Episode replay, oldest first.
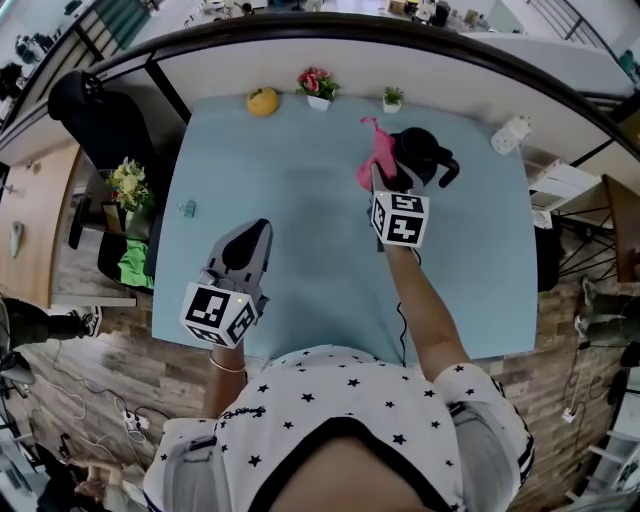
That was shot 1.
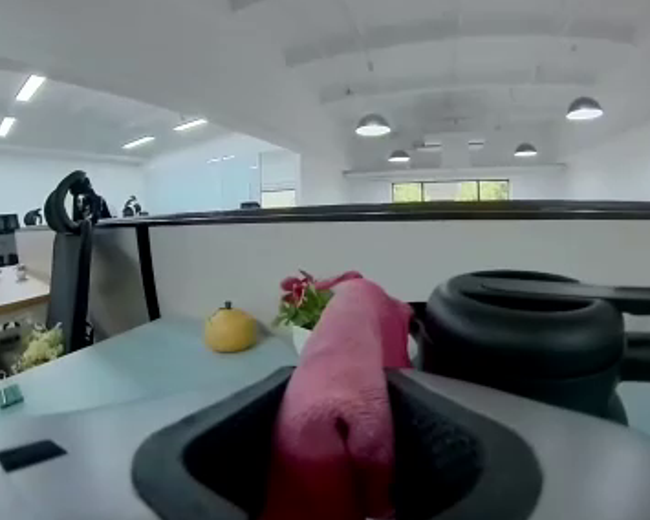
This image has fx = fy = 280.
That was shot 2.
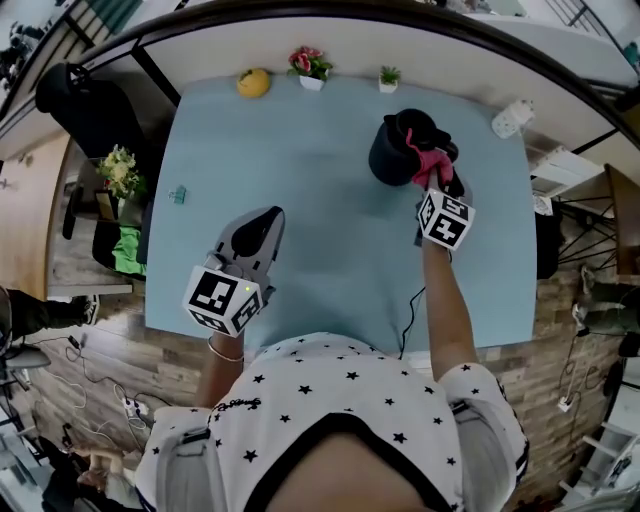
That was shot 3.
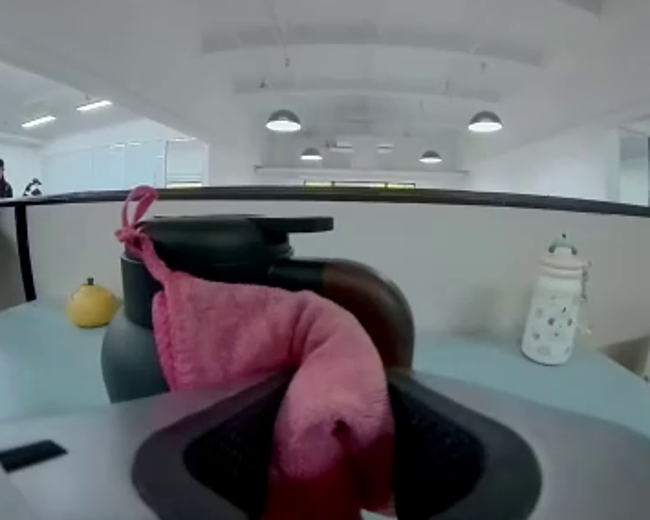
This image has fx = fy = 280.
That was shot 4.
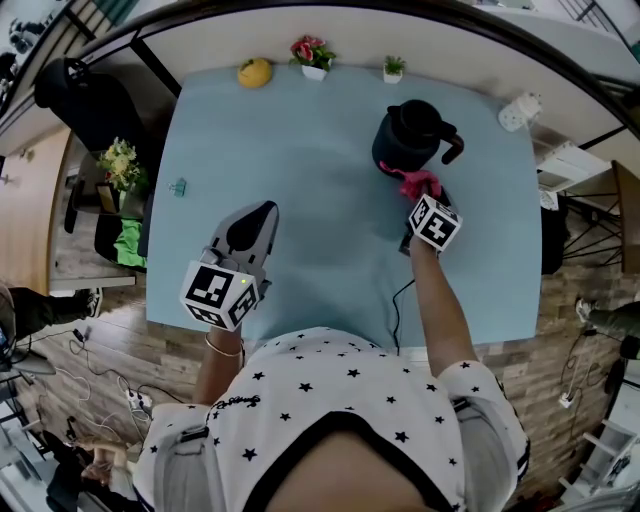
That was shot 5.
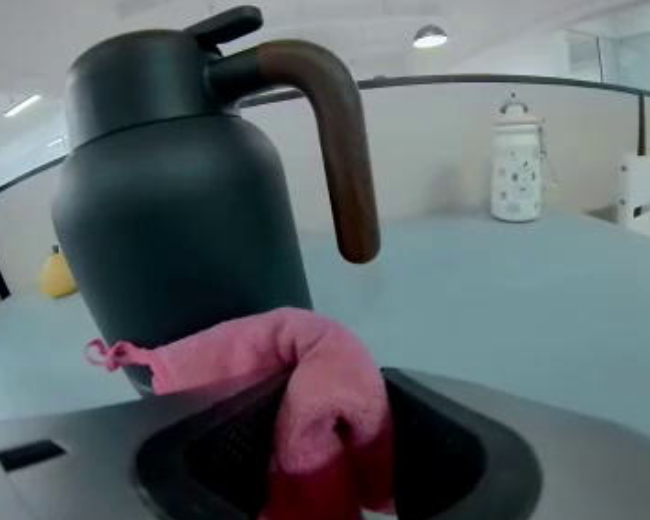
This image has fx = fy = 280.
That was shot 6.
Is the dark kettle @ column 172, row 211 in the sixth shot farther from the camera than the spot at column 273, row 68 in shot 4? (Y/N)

N.

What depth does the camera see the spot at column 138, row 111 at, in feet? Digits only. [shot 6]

0.3

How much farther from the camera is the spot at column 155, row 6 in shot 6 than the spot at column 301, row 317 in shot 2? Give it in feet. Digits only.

6.8

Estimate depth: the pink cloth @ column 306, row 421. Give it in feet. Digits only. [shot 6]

0.3

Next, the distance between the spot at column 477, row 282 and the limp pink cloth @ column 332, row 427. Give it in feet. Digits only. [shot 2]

0.3

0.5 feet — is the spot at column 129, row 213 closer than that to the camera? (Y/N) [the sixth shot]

Y.

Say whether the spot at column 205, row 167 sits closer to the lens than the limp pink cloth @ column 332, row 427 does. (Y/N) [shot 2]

N.

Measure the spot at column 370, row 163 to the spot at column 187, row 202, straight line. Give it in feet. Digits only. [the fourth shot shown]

19.1

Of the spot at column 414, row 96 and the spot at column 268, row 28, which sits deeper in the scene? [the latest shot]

spot at column 268, row 28

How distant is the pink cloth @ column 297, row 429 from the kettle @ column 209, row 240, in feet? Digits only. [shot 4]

0.3

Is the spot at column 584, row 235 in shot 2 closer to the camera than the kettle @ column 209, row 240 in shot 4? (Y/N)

N.

